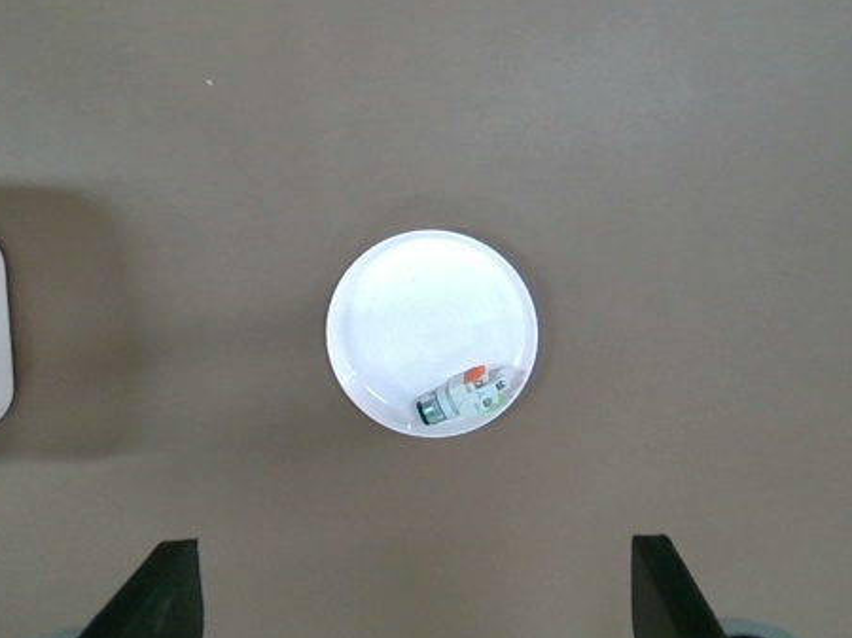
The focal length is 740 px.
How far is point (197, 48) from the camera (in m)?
0.63
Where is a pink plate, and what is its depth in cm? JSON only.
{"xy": [406, 303], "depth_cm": 65.1}
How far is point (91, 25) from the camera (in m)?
0.63
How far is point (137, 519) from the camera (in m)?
0.69
